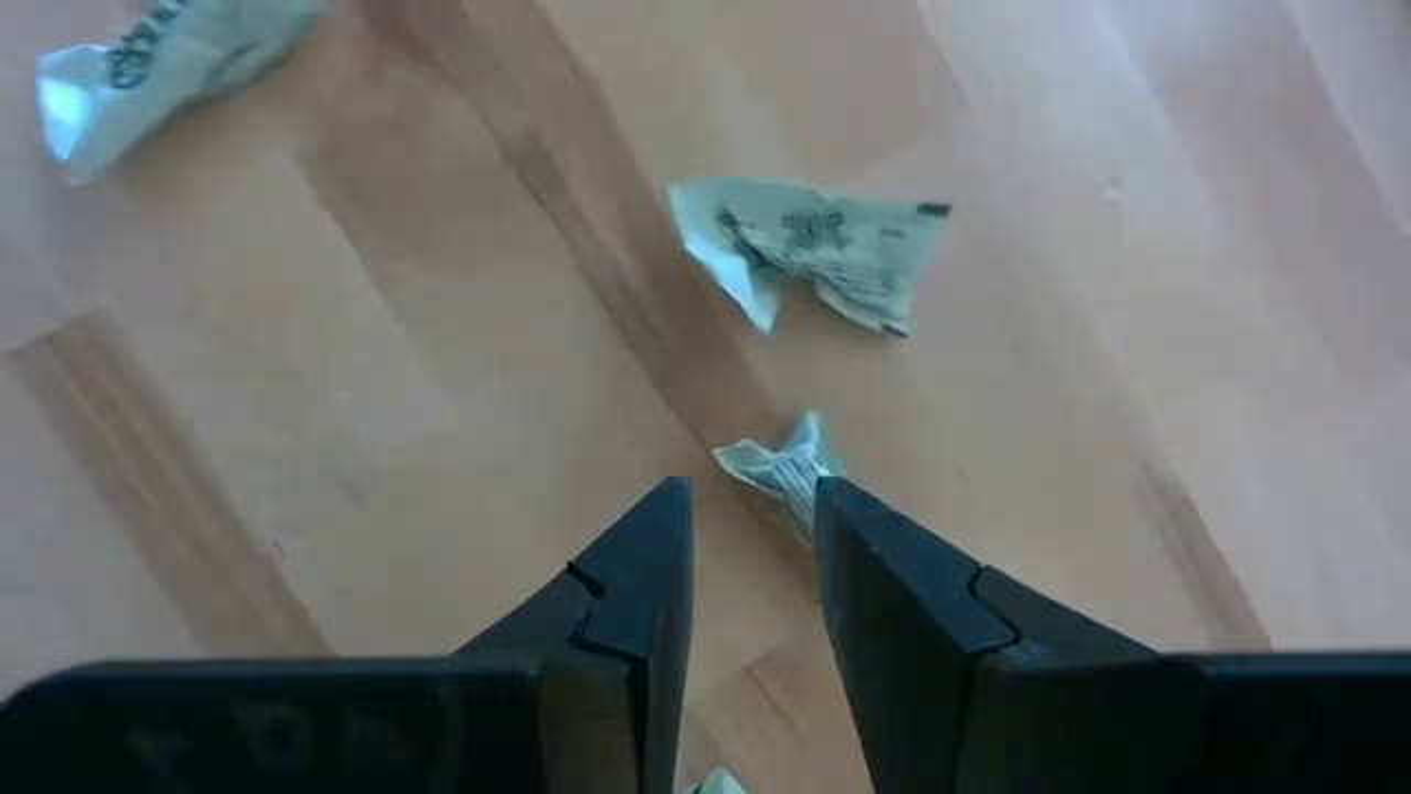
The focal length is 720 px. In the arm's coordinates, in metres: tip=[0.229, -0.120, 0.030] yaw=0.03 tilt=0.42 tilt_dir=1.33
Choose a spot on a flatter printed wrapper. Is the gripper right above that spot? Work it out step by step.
Flatter printed wrapper: pixel (772, 232)
Where the gripper would land: (726, 493)
Gap right in the picture ≈ 0.009 m
Gap up in the picture ≈ 0.053 m
Picture right, in the arm's axes = (cos(yaw), sin(yaw)) = (cos(0.03), sin(0.03)) = (1.000, 0.030)
Picture up, in the arm's axes = (-sin(yaw), cos(yaw)) = (-0.030, 1.000)
Move = gap right · picture right + gap up · picture up = 0.009 · (1.000, 0.030) + 0.053 · (-0.030, 1.000) = (0.007, 0.053) m
New position = tip + move = (0.229, -0.120) + (0.007, 0.053) = (0.236, -0.067) m
Distance to move = √(0.007² + 0.053²) = 0.053 m
Lined up (within 0.02 m)? 0.053 ≥ 0.02, so no
